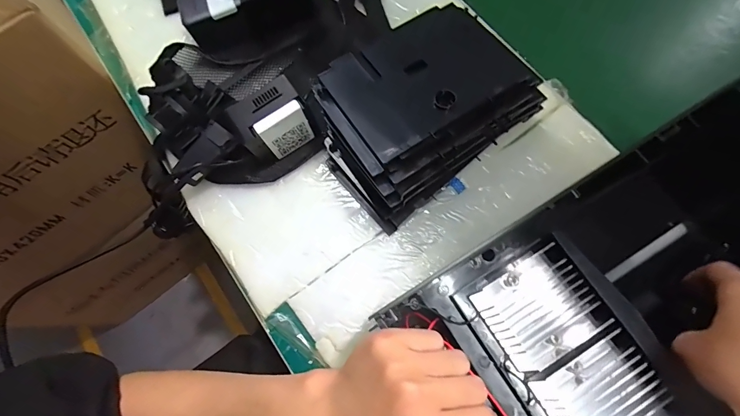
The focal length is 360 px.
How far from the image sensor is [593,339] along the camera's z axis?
0.260 m

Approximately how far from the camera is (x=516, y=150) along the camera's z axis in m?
0.411

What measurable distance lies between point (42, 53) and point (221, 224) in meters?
0.306

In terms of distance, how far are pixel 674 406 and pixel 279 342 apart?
33.5 cm

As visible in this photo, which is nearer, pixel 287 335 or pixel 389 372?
pixel 389 372

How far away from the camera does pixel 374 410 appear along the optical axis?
210mm

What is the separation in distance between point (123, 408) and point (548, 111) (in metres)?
0.509

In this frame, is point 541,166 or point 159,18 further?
point 159,18

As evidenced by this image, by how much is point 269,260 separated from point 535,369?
0.913 feet

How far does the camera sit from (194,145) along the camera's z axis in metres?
0.395

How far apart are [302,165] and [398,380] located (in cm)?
27.7

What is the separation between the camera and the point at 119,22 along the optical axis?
0.484m

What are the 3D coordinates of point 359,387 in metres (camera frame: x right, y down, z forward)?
(-0.007, 0.110, 0.221)

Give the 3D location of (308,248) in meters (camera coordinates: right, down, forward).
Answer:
(-0.068, 0.045, 0.402)

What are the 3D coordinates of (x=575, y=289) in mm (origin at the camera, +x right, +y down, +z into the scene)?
(151, 60, 267)

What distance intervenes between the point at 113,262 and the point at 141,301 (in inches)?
12.34

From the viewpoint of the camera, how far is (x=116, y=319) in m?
1.063

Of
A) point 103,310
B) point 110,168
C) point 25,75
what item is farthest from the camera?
point 103,310

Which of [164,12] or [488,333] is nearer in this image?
[488,333]

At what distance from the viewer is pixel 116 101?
1.772 feet

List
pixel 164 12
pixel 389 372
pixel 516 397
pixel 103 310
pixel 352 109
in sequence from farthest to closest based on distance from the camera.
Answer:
pixel 103 310 > pixel 164 12 > pixel 352 109 > pixel 516 397 > pixel 389 372

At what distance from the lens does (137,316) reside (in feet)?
3.637

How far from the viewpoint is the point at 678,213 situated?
39.1 cm
